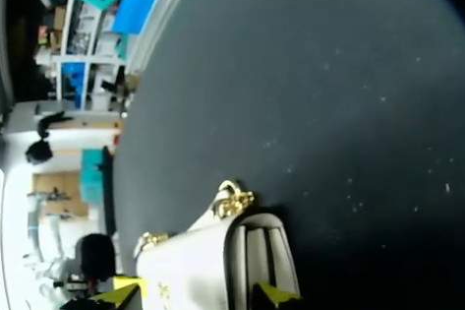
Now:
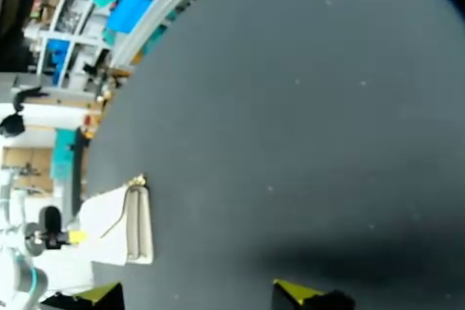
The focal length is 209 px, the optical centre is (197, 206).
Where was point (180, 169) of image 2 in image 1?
[234, 169]
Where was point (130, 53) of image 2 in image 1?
[144, 56]
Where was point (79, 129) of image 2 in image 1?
[105, 148]
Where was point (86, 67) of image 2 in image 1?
[104, 84]
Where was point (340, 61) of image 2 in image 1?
out of view
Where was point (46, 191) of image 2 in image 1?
[79, 215]
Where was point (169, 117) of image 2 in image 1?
[201, 93]
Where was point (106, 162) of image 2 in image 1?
[130, 177]
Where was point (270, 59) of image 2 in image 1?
out of view
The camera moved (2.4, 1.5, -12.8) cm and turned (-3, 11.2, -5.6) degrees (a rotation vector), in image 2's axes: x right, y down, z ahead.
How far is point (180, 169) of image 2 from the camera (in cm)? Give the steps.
In image 1: (234, 169)
Lens distortion: small
Corrected for the turn = (234, 169) rotated by (3, -11.2, 5.6) degrees = (197, 160)
Shift in x = 197 - 180 = 17 px
Pixels from centre = 197 - 197 = 0 px
Depth = (focal length * move right - pixels from centre * move ahead) / shift = (209 * 2.4 - 0 * (-12.8)) / 17 = (501.6 - 0) / 17 = 501.6 / 17 = 29.5 cm
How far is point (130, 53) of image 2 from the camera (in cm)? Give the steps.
In image 1: (144, 56)
Lens distortion: too large to triangulate
Depth by eye ≈ 71.0 cm
